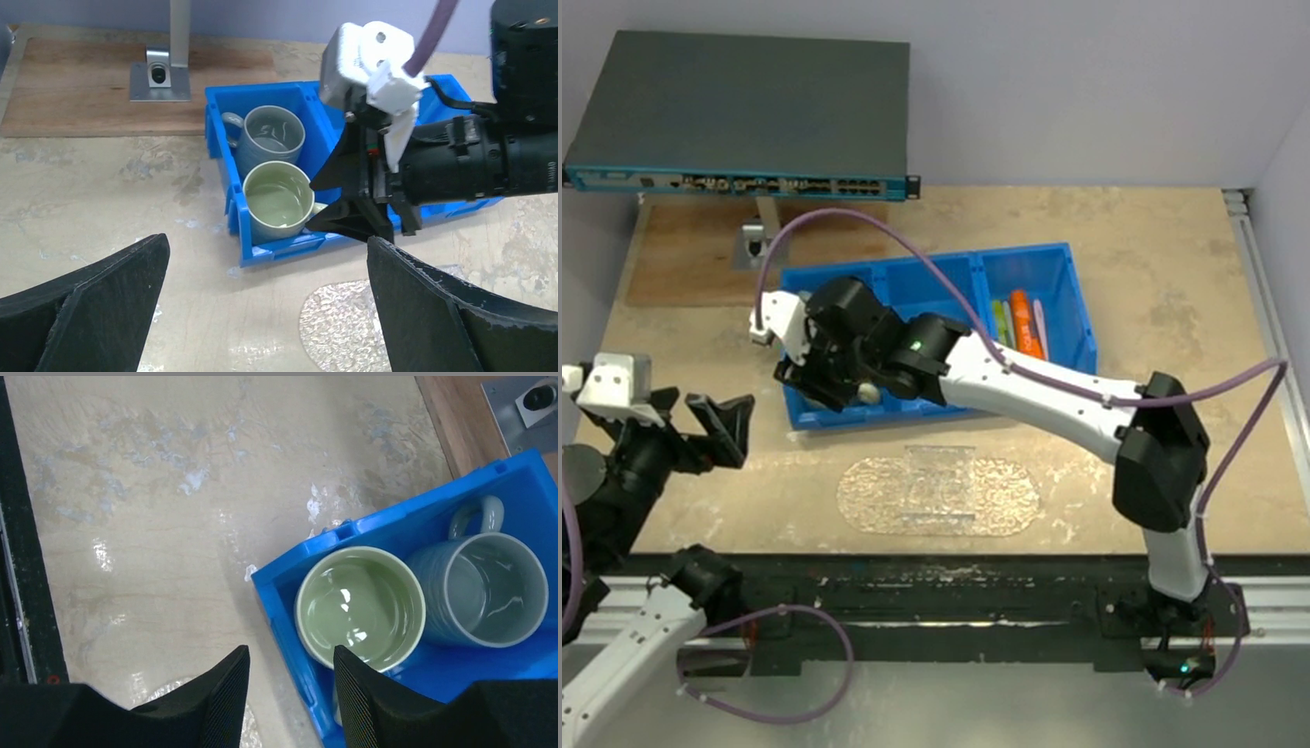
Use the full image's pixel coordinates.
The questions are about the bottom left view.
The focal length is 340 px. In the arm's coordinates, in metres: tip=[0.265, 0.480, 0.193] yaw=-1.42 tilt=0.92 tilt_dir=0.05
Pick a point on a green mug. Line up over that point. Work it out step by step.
Green mug: at (360, 606)
Where the gripper would land: (267, 638)
Error right in the image ≈ 0.081 m
Error up in the image ≈ 0.028 m
Image right, in the arm's axes = (cos(yaw), sin(yaw)) = (cos(-1.42), sin(-1.42)) = (0.150, -0.989)
Image up, in the arm's axes = (-sin(yaw), cos(yaw)) = (0.989, 0.150)
Move = error right × image right + error up × image up = 0.081 × (0.150, -0.989) + 0.028 × (0.989, 0.150) = (0.040, -0.076) m
Goal = tip + move = (0.265, 0.480) + (0.040, -0.076) = (0.305, 0.404) m
Distance to move = √(0.040² + (-0.076)²) = 0.086 m
Lined up before moving (within 0.02 m)? 0.086 ≥ 0.02, so no
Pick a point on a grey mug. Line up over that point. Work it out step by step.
Grey mug: at (480, 589)
Where the gripper would land: (267, 638)
Error right in the image ≈ 0.190 m
Error up in the image ≈ 0.042 m
Image right, in the arm's axes = (cos(yaw), sin(yaw)) = (cos(-1.42), sin(-1.42)) = (0.150, -0.989)
Image up, in the arm's axes = (-sin(yaw), cos(yaw)) = (0.989, 0.150)
Move = error right × image right + error up × image up = 0.190 × (0.150, -0.989) + 0.042 × (0.989, 0.150) = (0.070, -0.182) m
Goal = tip + move = (0.265, 0.480) + (0.070, -0.182) = (0.335, 0.298) m
Distance to move = √(0.070² + (-0.182)²) = 0.195 m
Lined up before moving (within 0.02 m)? 0.195 ≥ 0.02, so no
